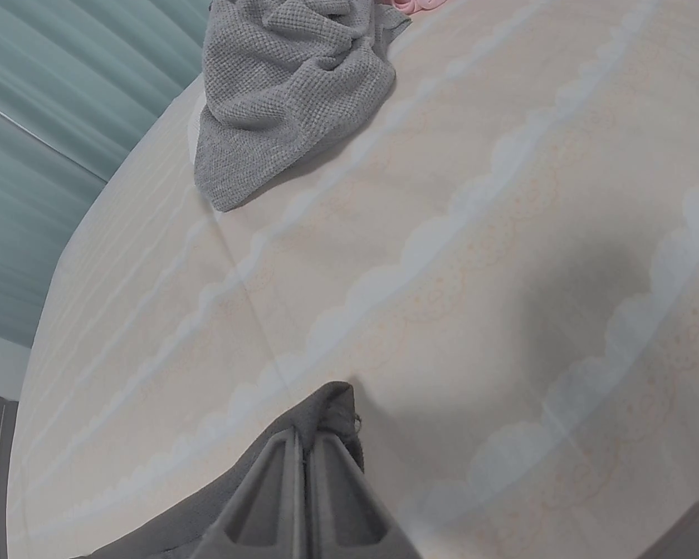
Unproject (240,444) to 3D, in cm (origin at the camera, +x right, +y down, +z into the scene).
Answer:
(-4.9, 7.9, 11.8)

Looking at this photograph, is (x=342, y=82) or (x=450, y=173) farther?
(x=342, y=82)

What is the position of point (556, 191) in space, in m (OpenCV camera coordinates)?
(0.083, -0.034, 0.102)

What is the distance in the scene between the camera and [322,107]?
151 mm

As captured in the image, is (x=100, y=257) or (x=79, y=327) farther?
(x=100, y=257)

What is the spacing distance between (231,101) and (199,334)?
0.157m

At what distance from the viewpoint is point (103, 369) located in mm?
216

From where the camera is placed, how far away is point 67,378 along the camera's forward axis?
26.7 cm

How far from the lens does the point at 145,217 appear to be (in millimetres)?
326

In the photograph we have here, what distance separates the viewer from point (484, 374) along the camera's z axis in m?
0.090

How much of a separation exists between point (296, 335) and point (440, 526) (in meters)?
0.095

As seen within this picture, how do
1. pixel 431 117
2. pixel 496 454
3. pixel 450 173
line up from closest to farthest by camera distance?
pixel 496 454
pixel 450 173
pixel 431 117

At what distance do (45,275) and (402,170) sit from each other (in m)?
2.125

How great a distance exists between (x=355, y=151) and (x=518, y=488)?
0.175 metres

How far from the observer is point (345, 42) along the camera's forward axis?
0.153m

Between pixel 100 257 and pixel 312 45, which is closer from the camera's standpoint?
pixel 312 45

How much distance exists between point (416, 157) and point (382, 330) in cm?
9.0

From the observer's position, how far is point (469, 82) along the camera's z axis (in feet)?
0.488

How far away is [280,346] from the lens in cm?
13.2

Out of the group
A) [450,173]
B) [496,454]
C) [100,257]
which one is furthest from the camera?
[100,257]

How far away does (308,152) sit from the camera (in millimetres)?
164

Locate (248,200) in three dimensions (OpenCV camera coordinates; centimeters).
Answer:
(-7.3, -5.8, 19.8)

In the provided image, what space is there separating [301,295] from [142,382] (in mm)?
152
